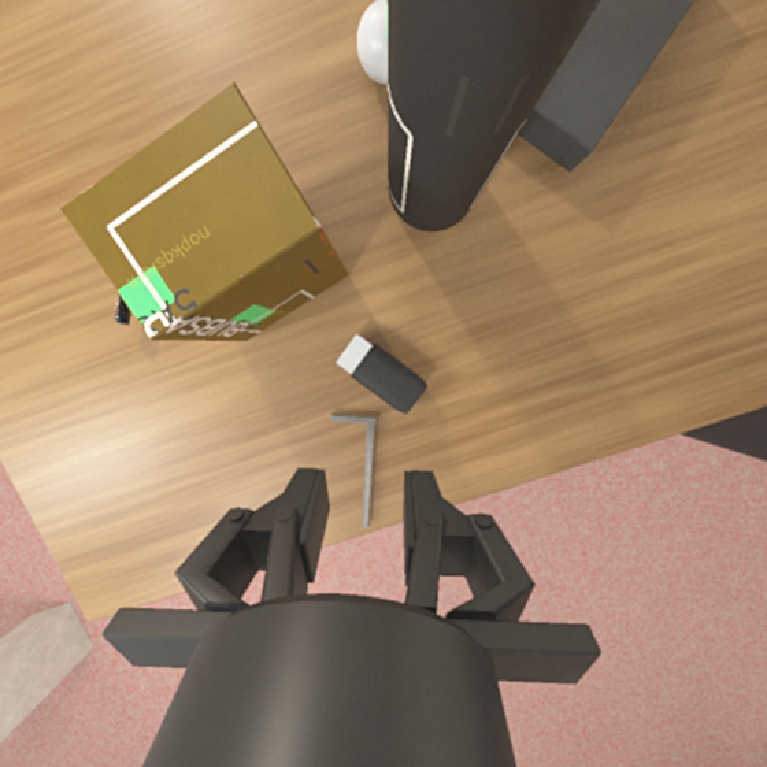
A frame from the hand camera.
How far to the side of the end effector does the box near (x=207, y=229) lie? left: 5.9 cm
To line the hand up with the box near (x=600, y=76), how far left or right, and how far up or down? right: 11.3 cm / up: 15.2 cm
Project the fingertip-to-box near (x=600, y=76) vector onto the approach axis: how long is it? 13.5 cm
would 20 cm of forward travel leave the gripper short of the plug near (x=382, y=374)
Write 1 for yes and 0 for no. 0
